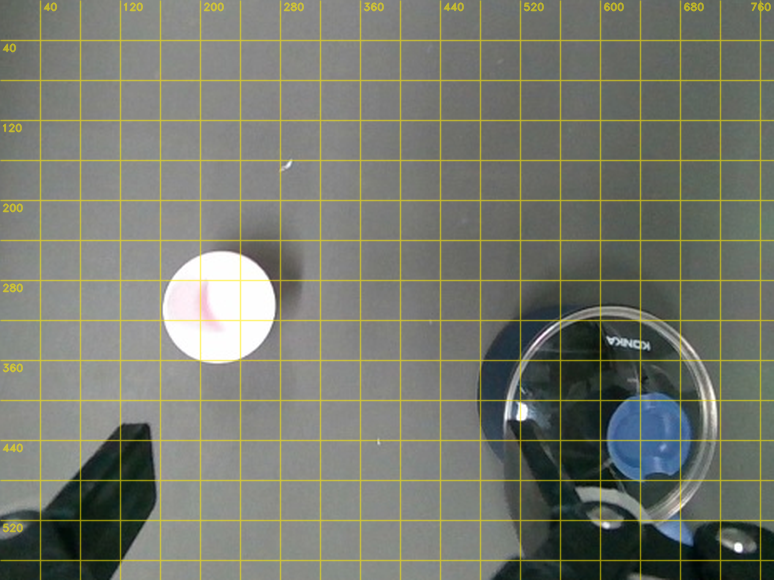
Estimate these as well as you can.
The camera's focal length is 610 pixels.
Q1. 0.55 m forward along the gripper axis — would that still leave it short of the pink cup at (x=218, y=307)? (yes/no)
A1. no

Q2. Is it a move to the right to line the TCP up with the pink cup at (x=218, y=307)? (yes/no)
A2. no

